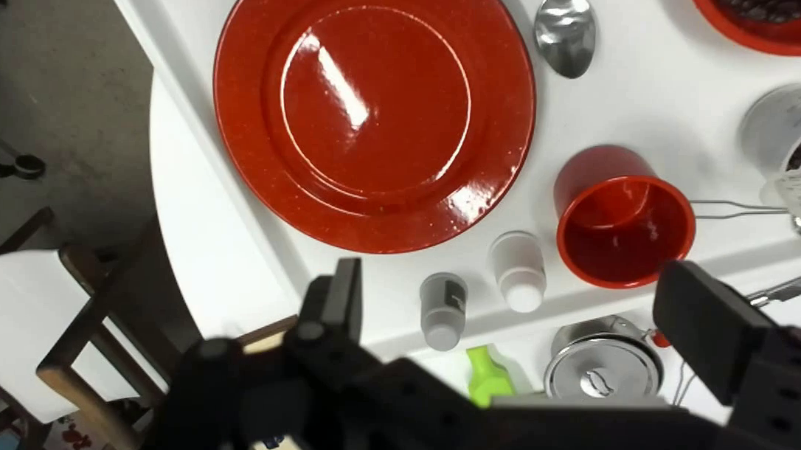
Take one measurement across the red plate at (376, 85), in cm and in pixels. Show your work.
True size ≈ 25.9 cm
Opposite edges: (215, 101), (534, 101)
Size in pixels = 534 − 215 = 319 px
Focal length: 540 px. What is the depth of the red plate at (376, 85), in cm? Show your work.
Distance = focal length × true size / size in pixels = 540 × 25.9 / 319 = 43.8 cm
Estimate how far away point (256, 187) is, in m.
0.480
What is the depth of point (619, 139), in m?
0.429
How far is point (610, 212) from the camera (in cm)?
45.4
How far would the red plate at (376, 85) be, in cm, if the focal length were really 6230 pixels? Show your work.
Distance = focal length × true size / size in pixels = 6230 × 25.9 / 319 = 505.8 cm
